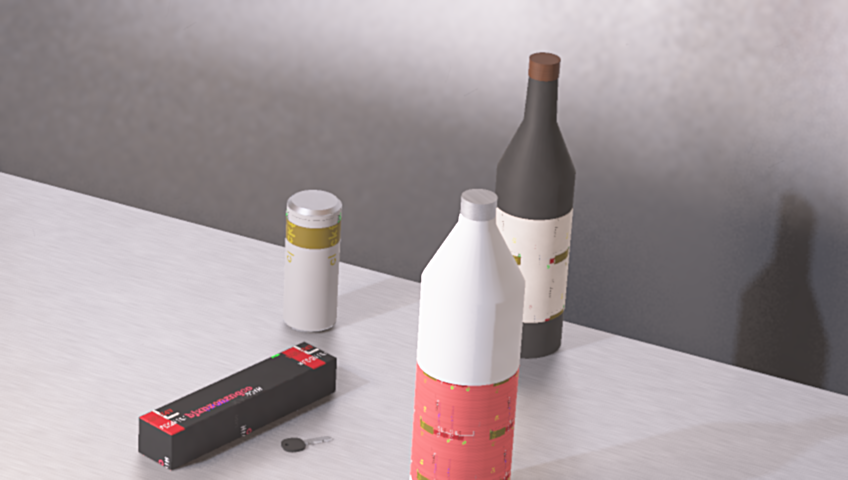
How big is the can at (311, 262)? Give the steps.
True size ≈ 14.1 cm
Edge pixels: (308, 332), (315, 190)
Size in pixels = √((315 − 308)² + (332 − 190)²) = 142 px
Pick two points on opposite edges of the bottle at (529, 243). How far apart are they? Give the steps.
True size ≈ 30.6 cm
Edge pixels: (521, 357), (545, 52)
Size in pixels = √((545 − 521)² + (357 − 52)²) = 306 px
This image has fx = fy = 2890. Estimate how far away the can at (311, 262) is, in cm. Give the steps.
Distance from the camera = focal length × true size ÷ size in pixels = 2890 × 14.1 ÷ 142 = 287.0 cm
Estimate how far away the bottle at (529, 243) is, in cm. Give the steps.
Distance from the camera = focal length × true size ÷ size in pixels = 2890 × 30.6 ÷ 306 = 289.0 cm
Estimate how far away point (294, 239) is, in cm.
279.5
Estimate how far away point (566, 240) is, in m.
2.779
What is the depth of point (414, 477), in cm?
251.3
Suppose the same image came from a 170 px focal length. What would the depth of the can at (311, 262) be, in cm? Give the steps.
Distance from the camera = focal length × true size ÷ size in pixels = 170 × 14.1 ÷ 142 = 16.9 cm
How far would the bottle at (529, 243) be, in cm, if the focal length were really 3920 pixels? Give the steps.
Distance from the camera = focal length × true size ÷ size in pixels = 3920 × 30.6 ÷ 306 = 392.0 cm
